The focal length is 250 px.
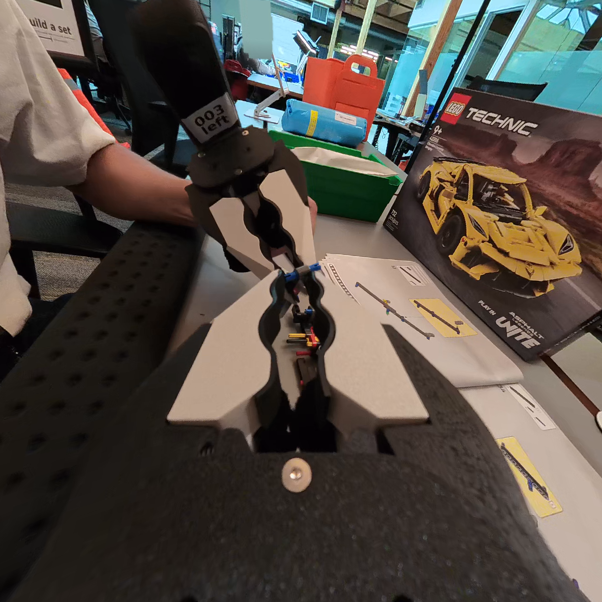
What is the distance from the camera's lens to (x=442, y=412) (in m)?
0.065

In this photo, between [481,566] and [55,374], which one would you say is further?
[55,374]

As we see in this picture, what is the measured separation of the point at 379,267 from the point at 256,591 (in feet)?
1.494

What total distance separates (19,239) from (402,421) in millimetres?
505

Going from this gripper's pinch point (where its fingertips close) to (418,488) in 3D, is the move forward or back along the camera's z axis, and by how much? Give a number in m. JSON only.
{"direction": "back", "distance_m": 0.104}

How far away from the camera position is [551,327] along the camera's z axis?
0.324 meters

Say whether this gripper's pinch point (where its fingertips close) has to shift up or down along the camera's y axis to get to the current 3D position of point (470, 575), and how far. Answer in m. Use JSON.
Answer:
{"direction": "down", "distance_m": 0.057}

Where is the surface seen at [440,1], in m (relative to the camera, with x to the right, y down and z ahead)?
(2.512, -5.389, 4.543)

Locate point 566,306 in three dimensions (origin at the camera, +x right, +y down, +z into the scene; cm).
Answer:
(32.7, 0.6, 31.1)

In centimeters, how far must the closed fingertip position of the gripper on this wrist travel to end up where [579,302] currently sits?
36.4

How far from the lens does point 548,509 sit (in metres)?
0.215

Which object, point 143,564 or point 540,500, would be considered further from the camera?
point 540,500

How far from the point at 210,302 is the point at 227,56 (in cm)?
393.4

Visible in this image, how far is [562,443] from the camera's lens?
26.6 centimetres

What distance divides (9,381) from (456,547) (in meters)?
0.274

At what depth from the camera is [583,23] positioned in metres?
3.474

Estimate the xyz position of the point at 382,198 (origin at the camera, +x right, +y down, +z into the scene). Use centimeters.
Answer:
(18.0, -22.5, 55.4)

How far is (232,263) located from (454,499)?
209 millimetres

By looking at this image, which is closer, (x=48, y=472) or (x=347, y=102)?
(x=48, y=472)

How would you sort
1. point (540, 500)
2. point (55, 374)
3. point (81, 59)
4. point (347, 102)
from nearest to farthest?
1. point (55, 374)
2. point (540, 500)
3. point (81, 59)
4. point (347, 102)

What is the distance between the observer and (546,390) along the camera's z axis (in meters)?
0.322

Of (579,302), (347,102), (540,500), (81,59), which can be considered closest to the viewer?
(540,500)

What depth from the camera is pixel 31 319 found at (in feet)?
1.023

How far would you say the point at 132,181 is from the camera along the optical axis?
33.8 cm

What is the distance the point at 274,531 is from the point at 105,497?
35mm

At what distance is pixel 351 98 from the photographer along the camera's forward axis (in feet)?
3.919

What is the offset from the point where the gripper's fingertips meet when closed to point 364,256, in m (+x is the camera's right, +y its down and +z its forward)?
(0.120, -0.067, 0.319)
